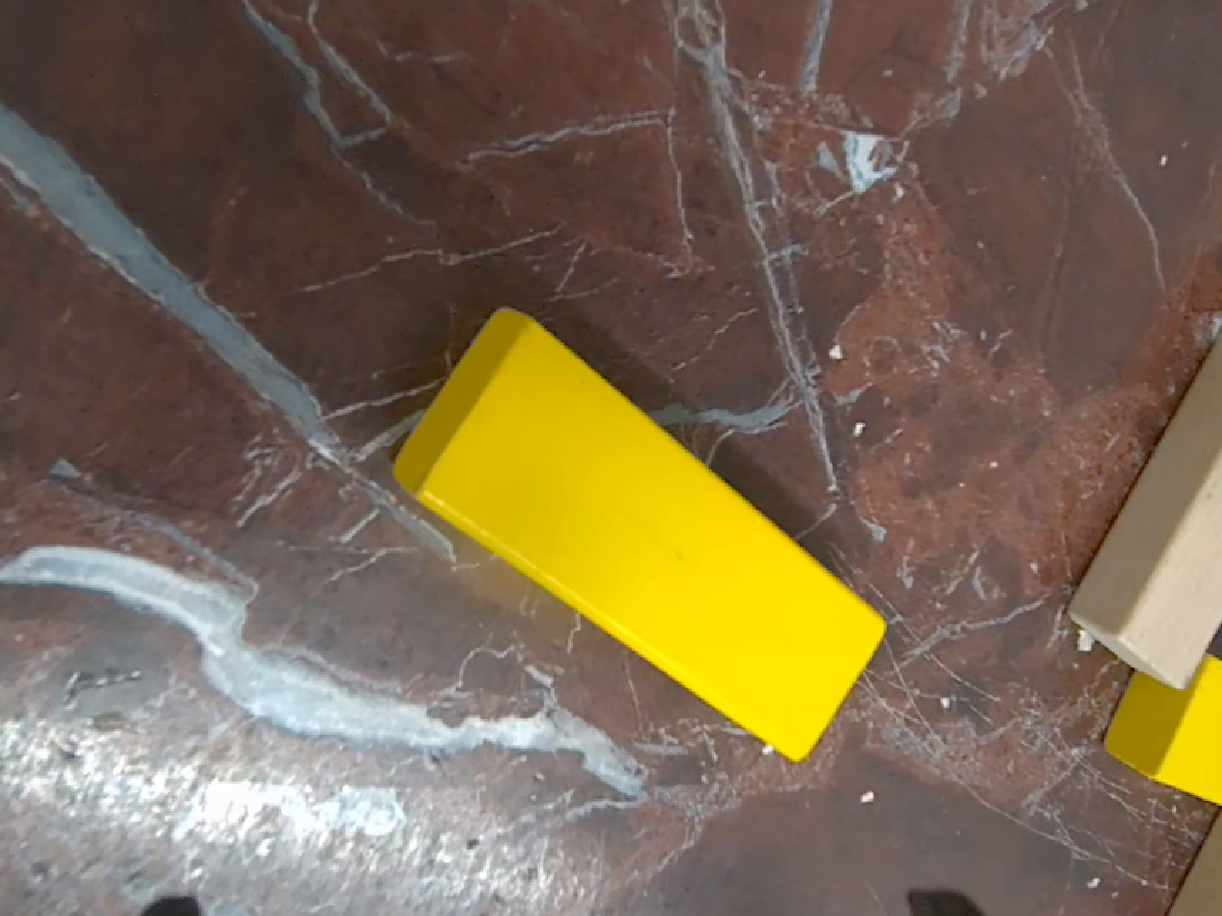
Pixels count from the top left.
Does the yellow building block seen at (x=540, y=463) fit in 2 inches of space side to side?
Yes
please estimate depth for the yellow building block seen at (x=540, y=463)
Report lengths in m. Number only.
0.143
